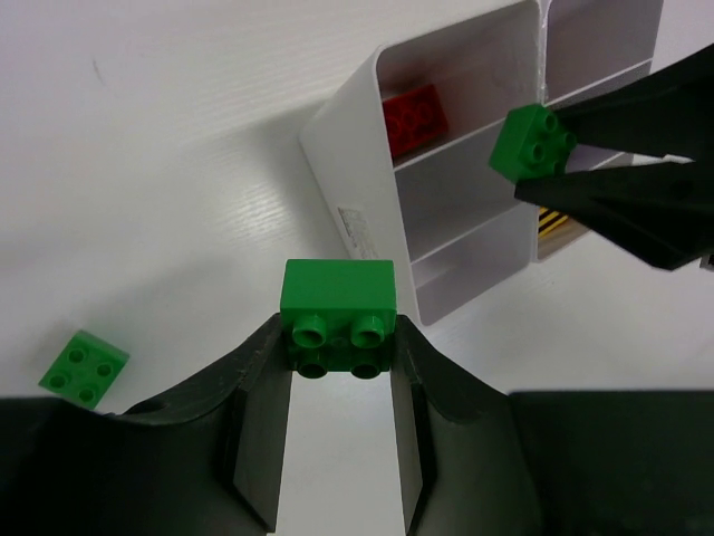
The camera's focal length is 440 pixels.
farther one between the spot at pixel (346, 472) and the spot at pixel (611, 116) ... the spot at pixel (346, 472)
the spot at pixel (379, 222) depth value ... 0.237 m
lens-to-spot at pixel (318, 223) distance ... 0.305 m
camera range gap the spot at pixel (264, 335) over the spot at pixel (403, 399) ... 0.021 m
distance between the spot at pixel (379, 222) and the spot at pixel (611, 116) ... 0.119 m
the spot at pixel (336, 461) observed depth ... 0.322 m
